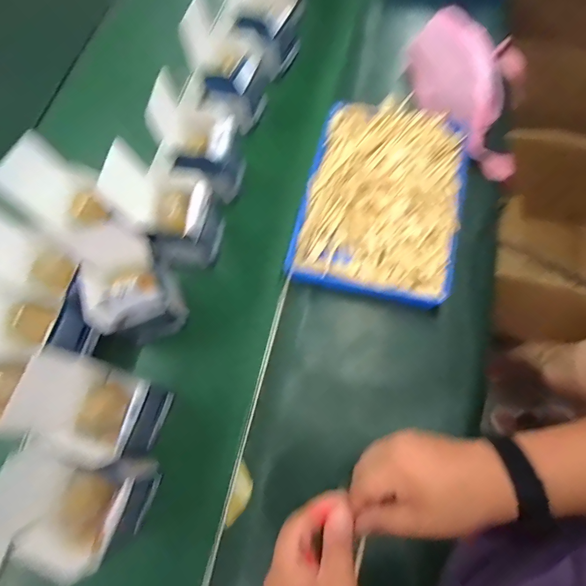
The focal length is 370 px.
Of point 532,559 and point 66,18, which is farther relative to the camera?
point 66,18

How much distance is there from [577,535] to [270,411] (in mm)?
387

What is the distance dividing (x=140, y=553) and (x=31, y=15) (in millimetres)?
1596

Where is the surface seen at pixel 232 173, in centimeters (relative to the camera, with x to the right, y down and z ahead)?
(-10.0, -19.7, 60.3)

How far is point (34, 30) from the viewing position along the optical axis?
1.20m

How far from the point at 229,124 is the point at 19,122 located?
1154 mm

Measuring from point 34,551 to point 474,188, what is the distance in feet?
2.36

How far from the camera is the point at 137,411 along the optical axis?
17.15 inches

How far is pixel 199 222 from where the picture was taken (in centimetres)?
50.3

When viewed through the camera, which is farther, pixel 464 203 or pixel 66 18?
pixel 66 18

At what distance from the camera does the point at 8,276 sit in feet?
1.57

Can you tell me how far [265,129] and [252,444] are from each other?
652 mm

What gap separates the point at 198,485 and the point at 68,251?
0.76 meters

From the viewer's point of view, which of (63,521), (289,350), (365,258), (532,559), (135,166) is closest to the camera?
(532,559)

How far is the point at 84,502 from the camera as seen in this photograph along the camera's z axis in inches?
15.79

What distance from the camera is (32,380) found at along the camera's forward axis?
0.40 metres

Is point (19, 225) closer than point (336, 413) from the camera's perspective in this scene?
Yes

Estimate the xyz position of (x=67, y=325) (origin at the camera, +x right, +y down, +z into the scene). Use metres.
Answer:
(-0.293, 0.043, 0.476)

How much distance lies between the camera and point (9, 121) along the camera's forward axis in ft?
4.08

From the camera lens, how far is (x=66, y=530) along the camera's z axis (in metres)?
0.38

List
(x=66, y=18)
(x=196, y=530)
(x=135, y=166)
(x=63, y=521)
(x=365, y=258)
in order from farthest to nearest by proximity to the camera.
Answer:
(x=66, y=18) > (x=196, y=530) > (x=365, y=258) > (x=135, y=166) > (x=63, y=521)

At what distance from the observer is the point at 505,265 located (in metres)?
1.18

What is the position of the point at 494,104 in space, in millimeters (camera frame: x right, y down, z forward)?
(335, -313, 606)
